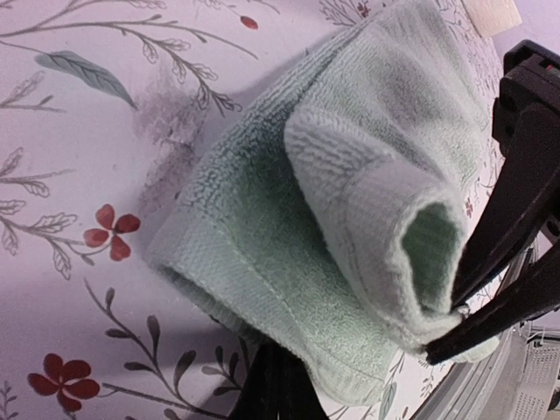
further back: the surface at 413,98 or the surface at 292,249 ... surface at 413,98
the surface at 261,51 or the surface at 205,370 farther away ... surface at 261,51
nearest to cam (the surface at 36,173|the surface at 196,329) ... surface at 36,173
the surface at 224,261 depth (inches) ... 3.2
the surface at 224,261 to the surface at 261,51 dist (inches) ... 3.1
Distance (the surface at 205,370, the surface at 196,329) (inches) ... 0.6
